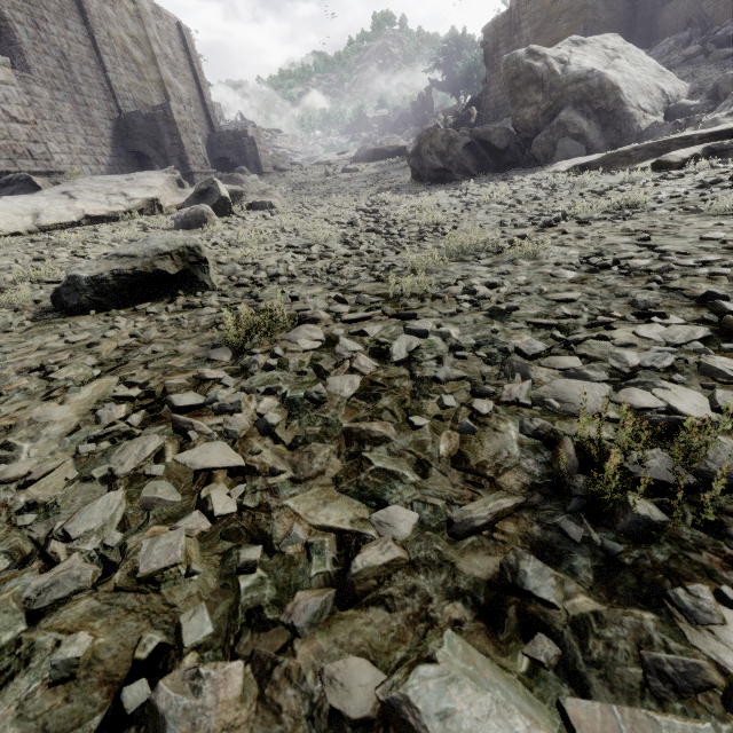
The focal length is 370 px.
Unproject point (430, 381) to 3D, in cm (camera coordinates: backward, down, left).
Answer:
(-147, 6, -25)

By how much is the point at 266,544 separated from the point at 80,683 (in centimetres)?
39

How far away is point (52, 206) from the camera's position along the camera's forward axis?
747cm

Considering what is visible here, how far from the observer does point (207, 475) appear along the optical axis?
113cm

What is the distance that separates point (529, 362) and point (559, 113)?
520 inches

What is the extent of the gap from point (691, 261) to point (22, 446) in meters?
3.50

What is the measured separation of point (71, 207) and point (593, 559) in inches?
400

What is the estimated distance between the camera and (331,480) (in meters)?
1.06

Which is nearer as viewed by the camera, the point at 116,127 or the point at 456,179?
the point at 456,179

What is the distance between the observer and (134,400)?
159cm

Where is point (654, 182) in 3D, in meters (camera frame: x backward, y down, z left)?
(-5.70, -2.86, -4.48)

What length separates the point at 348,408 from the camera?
137cm

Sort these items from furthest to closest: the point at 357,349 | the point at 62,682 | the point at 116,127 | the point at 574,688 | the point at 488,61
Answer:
the point at 488,61 → the point at 116,127 → the point at 357,349 → the point at 62,682 → the point at 574,688

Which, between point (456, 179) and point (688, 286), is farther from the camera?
point (456, 179)

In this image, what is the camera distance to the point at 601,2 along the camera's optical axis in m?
21.3

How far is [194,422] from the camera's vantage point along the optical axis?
51.9 inches

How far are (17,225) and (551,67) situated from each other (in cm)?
1407

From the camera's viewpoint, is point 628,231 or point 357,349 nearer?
point 357,349

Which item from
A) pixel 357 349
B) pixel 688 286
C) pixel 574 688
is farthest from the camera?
pixel 688 286

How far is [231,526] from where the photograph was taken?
95cm

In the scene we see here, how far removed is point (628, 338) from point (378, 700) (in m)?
1.61

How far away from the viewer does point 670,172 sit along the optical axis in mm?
6105

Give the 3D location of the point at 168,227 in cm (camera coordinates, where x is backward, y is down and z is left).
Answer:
(-741, -282, 400)
